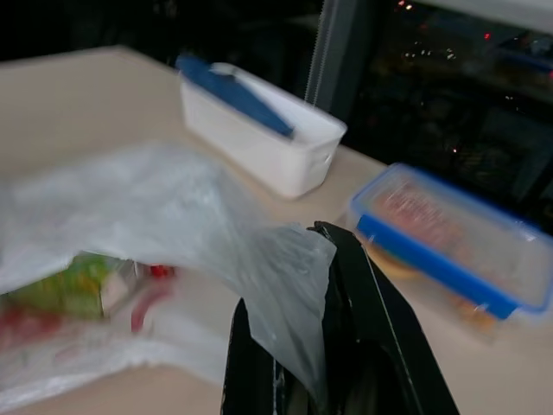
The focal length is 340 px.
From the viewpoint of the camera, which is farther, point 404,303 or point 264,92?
point 264,92

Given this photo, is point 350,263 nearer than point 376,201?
Yes

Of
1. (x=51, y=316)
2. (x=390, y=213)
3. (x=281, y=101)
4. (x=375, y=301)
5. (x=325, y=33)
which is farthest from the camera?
(x=325, y=33)

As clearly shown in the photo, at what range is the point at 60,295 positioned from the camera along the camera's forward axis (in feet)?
0.81

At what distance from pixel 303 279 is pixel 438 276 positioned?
0.28 metres

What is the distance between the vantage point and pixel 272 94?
49.5 centimetres

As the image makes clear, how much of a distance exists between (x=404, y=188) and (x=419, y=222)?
59 mm

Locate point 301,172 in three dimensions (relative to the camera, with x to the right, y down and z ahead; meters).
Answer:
(0.035, -0.041, 0.405)

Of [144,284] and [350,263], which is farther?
[144,284]

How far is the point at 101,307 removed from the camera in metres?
0.25

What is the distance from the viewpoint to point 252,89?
511 millimetres

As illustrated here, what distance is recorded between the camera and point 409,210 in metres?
0.35

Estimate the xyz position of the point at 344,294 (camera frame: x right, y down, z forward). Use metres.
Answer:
(0.013, 0.016, 0.063)

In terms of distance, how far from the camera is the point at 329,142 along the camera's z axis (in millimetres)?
402

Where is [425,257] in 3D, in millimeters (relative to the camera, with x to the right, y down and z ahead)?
(138, 45, 305)

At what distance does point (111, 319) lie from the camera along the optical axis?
0.830 feet

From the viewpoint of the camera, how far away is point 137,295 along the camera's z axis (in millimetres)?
269

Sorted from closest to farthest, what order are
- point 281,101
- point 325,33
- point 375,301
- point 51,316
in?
1. point 375,301
2. point 51,316
3. point 281,101
4. point 325,33

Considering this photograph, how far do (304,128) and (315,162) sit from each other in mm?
74

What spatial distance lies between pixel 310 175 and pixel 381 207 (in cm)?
10.5

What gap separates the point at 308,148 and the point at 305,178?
45 mm

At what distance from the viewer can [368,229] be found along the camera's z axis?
33.3 cm
